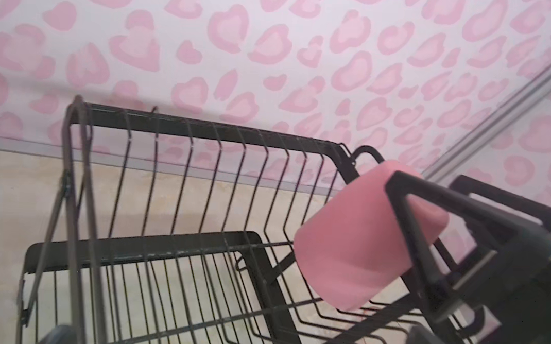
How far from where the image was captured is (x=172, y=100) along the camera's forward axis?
493mm

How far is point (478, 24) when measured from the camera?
0.587 metres

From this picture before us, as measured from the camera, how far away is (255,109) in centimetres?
56.2

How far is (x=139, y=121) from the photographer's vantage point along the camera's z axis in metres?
0.237

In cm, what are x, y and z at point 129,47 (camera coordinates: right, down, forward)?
(-18.6, -14.8, 41.1)

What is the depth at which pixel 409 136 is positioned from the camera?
29.96 inches

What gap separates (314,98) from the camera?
0.590 m

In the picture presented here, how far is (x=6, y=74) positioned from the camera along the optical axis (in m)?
0.381

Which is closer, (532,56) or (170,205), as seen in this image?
(170,205)

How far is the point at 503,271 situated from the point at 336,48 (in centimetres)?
41.2

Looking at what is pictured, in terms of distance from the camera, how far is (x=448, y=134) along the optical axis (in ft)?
2.619

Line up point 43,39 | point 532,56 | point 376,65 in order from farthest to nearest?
1. point 532,56
2. point 376,65
3. point 43,39

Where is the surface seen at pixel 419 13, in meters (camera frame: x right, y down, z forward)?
(0.211, -0.223, 0.530)

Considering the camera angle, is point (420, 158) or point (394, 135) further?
point (420, 158)

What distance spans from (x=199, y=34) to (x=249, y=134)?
0.675ft

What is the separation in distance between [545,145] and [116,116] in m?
0.821

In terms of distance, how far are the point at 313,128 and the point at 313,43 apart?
0.564ft

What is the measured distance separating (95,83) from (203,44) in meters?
0.152

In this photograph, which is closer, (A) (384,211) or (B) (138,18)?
(A) (384,211)

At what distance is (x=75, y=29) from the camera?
37.2 centimetres

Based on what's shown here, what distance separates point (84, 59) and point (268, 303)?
0.373 m

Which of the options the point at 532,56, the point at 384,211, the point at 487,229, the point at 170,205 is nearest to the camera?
the point at 487,229

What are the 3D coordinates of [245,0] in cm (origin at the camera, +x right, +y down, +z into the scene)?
(-4.0, -20.3, 42.1)
